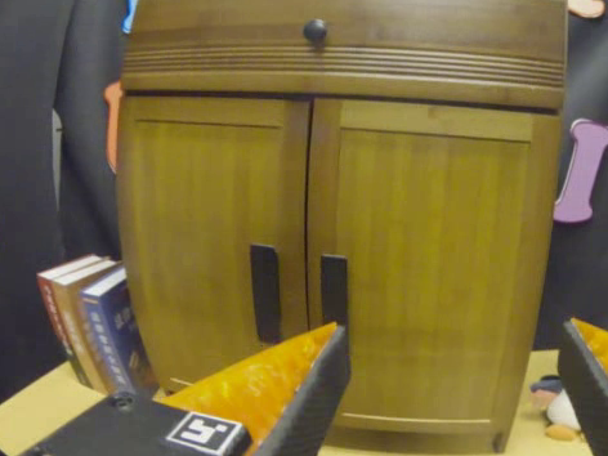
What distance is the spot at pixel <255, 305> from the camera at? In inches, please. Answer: It's about 19.2 inches away.
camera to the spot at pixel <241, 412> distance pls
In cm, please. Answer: 10.4 centimeters or so.
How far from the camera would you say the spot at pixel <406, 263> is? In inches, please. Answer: Maybe 18.2 inches.
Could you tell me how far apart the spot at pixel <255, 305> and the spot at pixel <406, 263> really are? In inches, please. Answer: They're about 7.4 inches apart.
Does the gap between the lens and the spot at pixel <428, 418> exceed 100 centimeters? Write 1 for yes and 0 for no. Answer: 0
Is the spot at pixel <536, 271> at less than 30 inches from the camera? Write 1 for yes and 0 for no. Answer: 1
